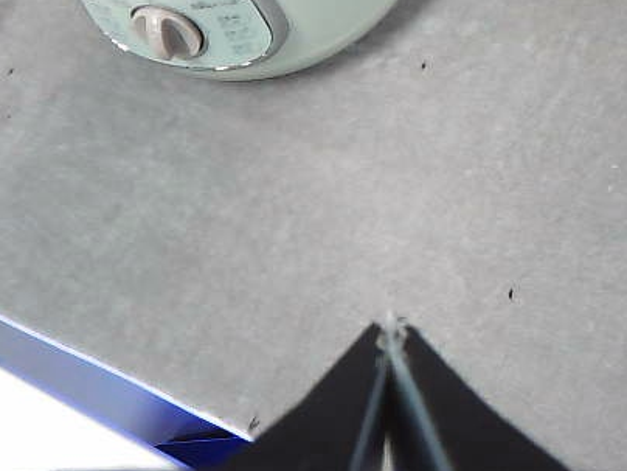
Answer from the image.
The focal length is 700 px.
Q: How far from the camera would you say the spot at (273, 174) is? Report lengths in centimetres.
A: Estimated at 45.3 centimetres.
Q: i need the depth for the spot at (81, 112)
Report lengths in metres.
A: I'd estimate 0.502 metres.
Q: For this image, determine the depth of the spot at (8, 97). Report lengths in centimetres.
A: It's 52.1 centimetres away.
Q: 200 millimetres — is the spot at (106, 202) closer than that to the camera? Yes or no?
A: no
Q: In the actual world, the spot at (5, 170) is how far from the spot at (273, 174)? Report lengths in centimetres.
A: 18.6 centimetres or so.
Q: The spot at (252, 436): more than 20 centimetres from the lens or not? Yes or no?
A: yes
